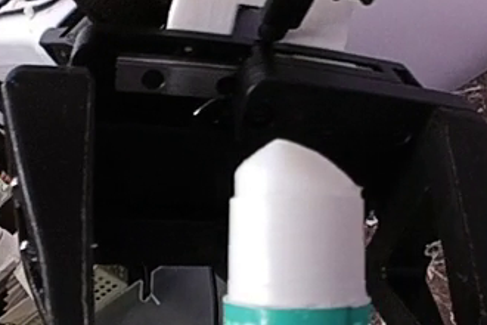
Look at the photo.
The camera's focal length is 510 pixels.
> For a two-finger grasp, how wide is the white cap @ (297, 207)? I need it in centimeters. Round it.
Approx. 2 centimeters.
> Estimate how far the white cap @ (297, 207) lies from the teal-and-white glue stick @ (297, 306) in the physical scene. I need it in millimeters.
Approx. 14 millimeters.
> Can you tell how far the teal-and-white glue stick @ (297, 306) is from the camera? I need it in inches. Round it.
Approx. 3 inches.
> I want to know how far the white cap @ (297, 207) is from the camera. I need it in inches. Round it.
Approx. 3 inches.
